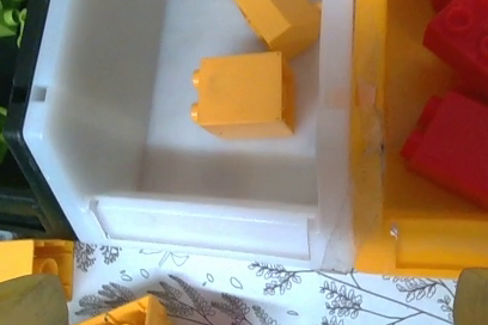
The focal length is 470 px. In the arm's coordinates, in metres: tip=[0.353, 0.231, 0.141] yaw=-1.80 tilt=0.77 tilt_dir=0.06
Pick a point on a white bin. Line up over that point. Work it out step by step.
White bin: pixel (126, 8)
Spot straight below the gripper: (324, 274)
Gap right in the picture ≈ -0.086 m
Gap up in the picture ≈ 0.123 m
Picture right, in the arm's axes = (cos(yaw), sin(yaw)) = (cos(-1.80), sin(-1.80)) = (-0.227, -0.974)
Picture up, in the arm's axes = (-sin(yaw), cos(yaw)) = (0.974, -0.227)
Move = gap right · picture right + gap up · picture up = -0.086 · (-0.227, -0.974) + 0.123 · (0.974, -0.227) = (0.139, 0.056) m
Target = tip + move = (0.353, 0.231) + (0.139, 0.056) = (0.492, 0.287) m
Length of the move = √(0.139² + 0.056²) = 0.150 m
Lined up before the move (within 0.02 m)? 0.150 ≥ 0.02, so no
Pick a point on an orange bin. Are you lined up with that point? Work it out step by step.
Orange bin: pixel (377, 68)
Spot straight below the gripper: (324, 274)
Gap right in the picture ≈ 0.026 m
Gap up in the picture ≈ 0.063 m
Picture right, in the arm's axes = (cos(yaw), sin(yaw)) = (cos(-1.80), sin(-1.80)) = (-0.227, -0.974)
Picture up, in the arm's axes = (-sin(yaw), cos(yaw)) = (0.974, -0.227)
Move = gap right · picture right + gap up · picture up = 0.026 · (-0.227, -0.974) + 0.063 · (0.974, -0.227) = (0.055, -0.040) m
Target = tip + move = (0.353, 0.231) + (0.055, -0.040) = (0.408, 0.191) m
Length of the move = √(0.055² + (-0.040)²) = 0.068 m
Lined up (within 0.02 m)? 0.068 ≥ 0.02, so no
